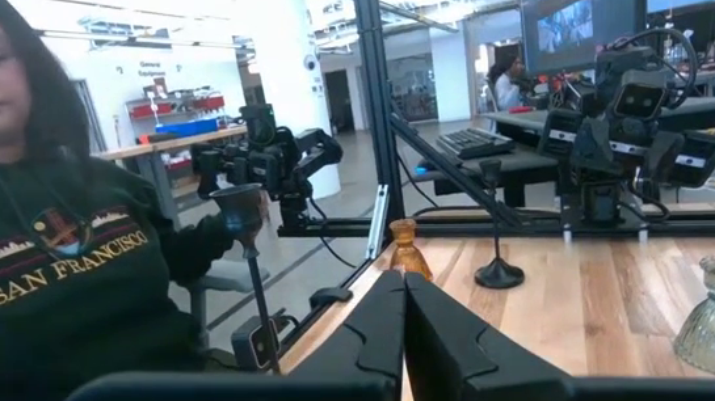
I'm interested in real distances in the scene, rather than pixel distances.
I'd like to know the distance between pixel (121, 98) and pixel (348, 274). Tell me briefly. About 412.0cm.
If I'm looking through this camera, how far away is pixel (660, 319)? Tell me briefly. It's roughly 44.8cm from the lens.
I need the depth offset of pixel (205, 129) relative to pixel (402, 150), please. Tell me briefly. 271.0cm farther.
